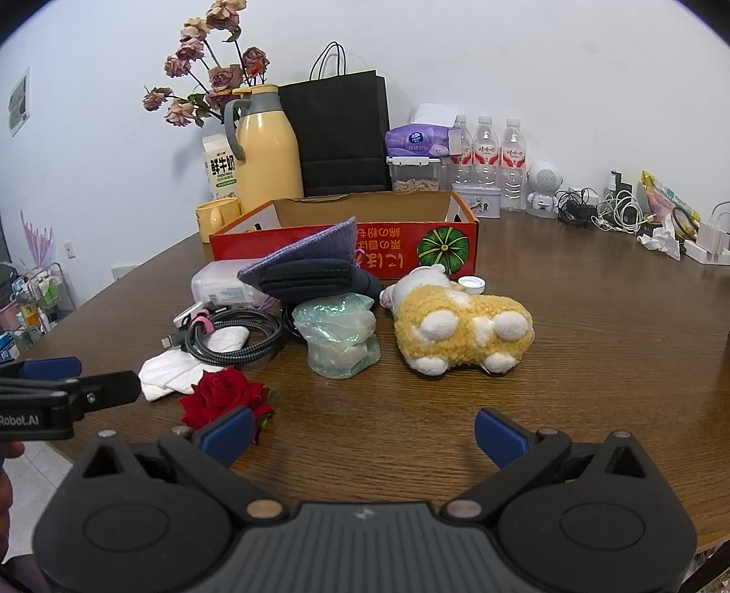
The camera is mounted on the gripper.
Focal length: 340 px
I want to know how far the spot at (254, 195) is from the camera.
1. 61.5 centimeters 2. 102.2 centimeters

1

I want to know how far the worktop at (593, 329) is from the camera.
1. 27.9 centimeters 2. 16.7 centimeters 3. 77.9 centimeters 4. 46.6 centimeters

1

I want to know how far the spot at (424, 468) is from the camera.
1. 17.7 centimeters 2. 42.2 centimeters 3. 27.3 centimeters

1

I want to know how far the spot at (229, 132) is from the camera.
1. 51.8 centimeters 2. 25.9 centimeters

1

I want to know how far the spot at (86, 287) is from the camera.
1. 64.5 centimeters 2. 129.7 centimeters 3. 260.9 centimeters

2

I want to know how far the spot at (169, 261) is from the camera.
1. 26.1 centimeters 2. 56.9 centimeters

2

Tell me the distance between the camera and the spot at (570, 246).
1. 11.3 centimeters 2. 49.2 centimeters 3. 18.5 centimeters 4. 30.2 centimeters

2

